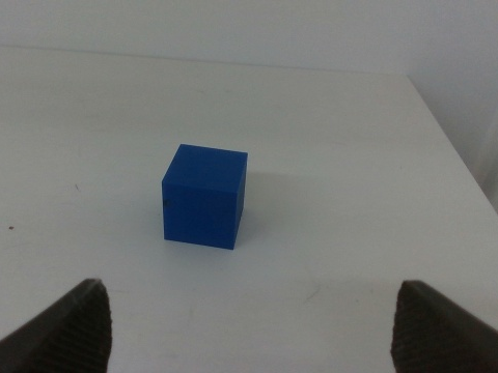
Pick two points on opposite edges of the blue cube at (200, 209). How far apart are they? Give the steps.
Real size ≈ 6.8 cm
Edge pixels: (196, 243), (209, 148)
Apparent size = √((209 - 196)² + (243 - 148)²) = 96 px
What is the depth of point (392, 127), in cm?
49.0
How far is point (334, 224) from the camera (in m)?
0.352
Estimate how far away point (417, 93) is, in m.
0.569
